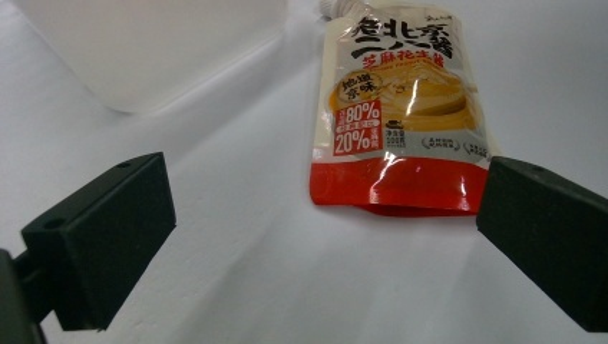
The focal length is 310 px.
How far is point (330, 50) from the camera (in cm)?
18.5
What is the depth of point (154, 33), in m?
0.15
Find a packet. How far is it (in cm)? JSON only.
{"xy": [399, 165], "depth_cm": 13.2}
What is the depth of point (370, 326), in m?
0.11
